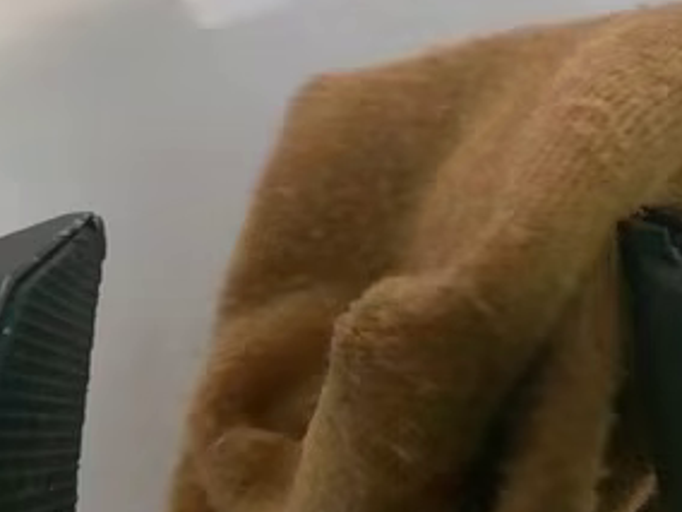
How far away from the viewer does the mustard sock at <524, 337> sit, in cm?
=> Approximately 8.5 centimetres.
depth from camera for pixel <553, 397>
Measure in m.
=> 0.088 metres, roughly.
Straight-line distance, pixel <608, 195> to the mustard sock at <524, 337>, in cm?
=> Just about 1.5 centimetres.
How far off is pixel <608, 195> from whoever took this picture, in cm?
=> The camera is 8.6 centimetres from pixel <608, 195>.
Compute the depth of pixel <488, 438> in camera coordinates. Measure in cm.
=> It's roughly 9.0 centimetres from the lens.
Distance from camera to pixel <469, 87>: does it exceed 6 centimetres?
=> Yes
